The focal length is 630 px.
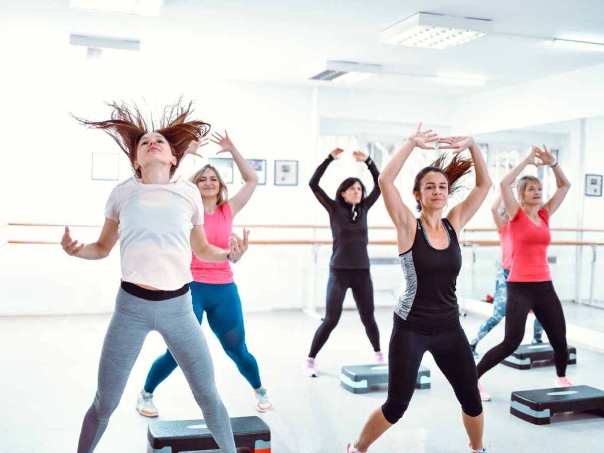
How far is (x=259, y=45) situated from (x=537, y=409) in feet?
11.8

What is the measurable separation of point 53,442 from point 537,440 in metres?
2.57

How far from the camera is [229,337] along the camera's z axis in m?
3.49

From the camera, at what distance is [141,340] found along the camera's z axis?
2400 mm

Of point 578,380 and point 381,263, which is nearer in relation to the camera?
point 578,380

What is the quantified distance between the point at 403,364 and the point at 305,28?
9.95ft

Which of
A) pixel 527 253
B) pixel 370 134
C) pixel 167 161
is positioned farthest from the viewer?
pixel 370 134

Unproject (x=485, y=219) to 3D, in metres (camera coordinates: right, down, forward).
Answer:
(2.18, -0.09, 7.52)

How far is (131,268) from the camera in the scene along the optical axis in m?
2.37

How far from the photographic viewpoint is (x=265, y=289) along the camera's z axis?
746cm

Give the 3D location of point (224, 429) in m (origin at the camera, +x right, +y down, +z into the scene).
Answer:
(-0.31, 0.81, 2.54)

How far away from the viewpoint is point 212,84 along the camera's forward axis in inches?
280

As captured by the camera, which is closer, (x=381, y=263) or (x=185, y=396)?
(x=185, y=396)

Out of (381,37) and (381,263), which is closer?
(381,37)

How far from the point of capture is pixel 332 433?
11.5 feet

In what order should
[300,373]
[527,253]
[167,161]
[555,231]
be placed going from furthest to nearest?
[555,231], [300,373], [527,253], [167,161]

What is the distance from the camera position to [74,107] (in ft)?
21.9

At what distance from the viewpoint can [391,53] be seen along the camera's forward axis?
5.65 m

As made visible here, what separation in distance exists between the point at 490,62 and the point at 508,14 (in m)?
1.58

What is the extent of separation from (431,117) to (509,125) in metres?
1.22

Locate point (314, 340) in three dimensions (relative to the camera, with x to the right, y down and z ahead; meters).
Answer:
(0.09, 0.84, 4.68)

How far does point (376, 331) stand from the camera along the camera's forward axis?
4.70 metres

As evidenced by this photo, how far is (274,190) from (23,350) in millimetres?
3301
